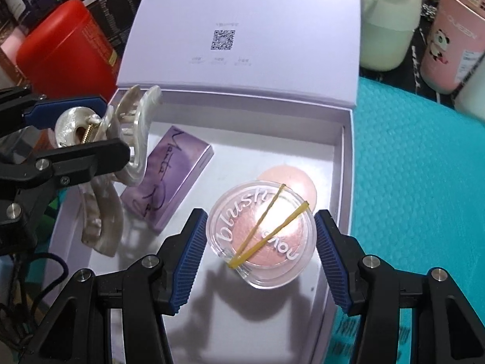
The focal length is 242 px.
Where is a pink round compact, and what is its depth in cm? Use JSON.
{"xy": [298, 182], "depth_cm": 18.3}
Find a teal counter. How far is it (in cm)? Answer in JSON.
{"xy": [442, 181], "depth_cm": 18.7}
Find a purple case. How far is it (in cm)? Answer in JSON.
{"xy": [172, 174], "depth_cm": 20.2}
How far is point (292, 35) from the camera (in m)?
0.176
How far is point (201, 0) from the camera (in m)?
0.191
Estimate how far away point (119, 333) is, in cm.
14.3
